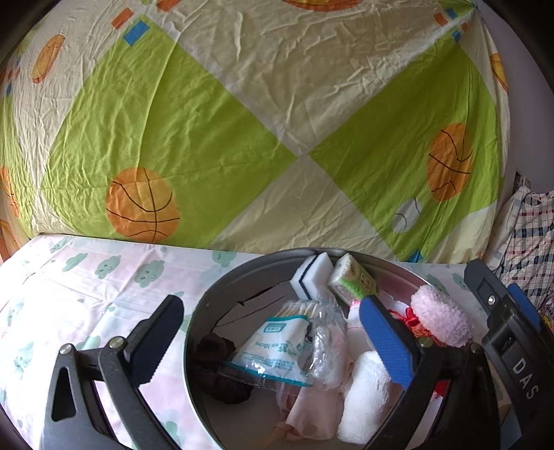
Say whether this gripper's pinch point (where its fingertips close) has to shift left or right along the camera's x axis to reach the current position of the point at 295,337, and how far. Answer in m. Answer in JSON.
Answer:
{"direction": "right", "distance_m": 0.020}

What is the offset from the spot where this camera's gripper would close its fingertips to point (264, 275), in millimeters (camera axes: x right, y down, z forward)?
(-8, 10, 113)

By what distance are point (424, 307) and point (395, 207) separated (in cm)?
22.4

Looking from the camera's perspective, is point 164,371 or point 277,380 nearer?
point 277,380

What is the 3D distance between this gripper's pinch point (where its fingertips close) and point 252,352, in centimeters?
5.9

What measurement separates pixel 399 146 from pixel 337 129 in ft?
0.398

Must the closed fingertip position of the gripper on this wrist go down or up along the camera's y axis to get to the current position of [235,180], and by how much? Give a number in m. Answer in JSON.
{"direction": "up", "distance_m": 0.112}

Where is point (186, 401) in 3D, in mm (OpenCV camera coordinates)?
(-75, 145, 134)

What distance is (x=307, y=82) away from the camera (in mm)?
215

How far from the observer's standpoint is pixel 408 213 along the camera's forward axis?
0.322 meters

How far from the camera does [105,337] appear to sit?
0.168 metres

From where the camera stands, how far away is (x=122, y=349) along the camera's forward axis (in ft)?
0.187

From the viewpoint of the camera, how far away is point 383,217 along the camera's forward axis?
13.04 inches

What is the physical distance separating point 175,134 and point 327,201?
247 mm

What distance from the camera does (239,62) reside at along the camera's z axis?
197 mm

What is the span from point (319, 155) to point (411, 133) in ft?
0.568

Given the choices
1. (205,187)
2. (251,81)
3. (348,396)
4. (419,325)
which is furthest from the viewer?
(205,187)

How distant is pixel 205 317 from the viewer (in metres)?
0.173

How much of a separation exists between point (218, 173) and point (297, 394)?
26.9cm

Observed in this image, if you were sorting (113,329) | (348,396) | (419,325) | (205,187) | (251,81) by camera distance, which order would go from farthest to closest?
(205,187), (251,81), (113,329), (419,325), (348,396)

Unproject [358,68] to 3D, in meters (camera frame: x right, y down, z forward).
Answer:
(0.119, -0.228, 0.202)

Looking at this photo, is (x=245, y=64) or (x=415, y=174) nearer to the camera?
(x=245, y=64)

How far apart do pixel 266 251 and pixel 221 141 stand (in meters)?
0.199

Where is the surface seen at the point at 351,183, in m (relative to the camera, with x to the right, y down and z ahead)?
(0.127, -0.083, 0.310)

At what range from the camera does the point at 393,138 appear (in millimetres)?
268

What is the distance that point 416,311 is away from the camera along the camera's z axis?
0.152 m

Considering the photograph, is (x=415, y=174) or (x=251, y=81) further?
(x=415, y=174)
